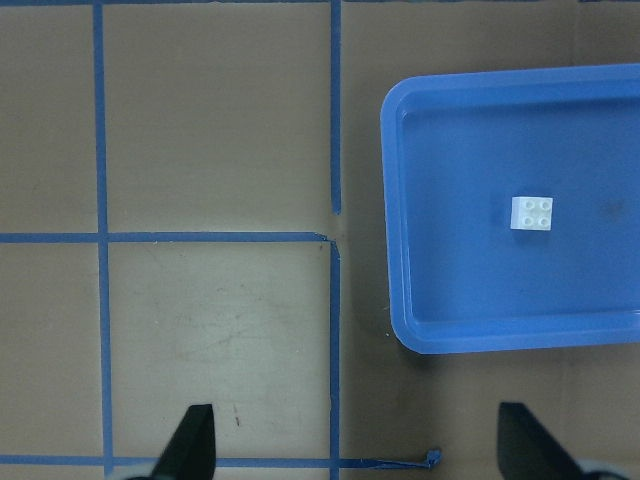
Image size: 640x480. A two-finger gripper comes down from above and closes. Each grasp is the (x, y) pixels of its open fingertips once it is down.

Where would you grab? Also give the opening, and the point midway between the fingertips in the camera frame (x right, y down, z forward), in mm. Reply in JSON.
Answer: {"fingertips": [[499, 211], [555, 214]], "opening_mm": 56, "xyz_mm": [206, -29, 465]}

